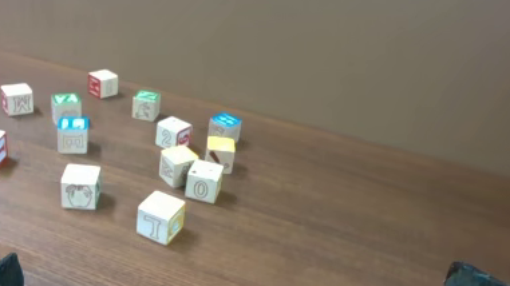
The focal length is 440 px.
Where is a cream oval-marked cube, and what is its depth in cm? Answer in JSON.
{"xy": [158, 219], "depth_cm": 35.7}
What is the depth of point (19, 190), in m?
0.402
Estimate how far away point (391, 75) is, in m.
0.575
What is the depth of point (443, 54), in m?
0.547
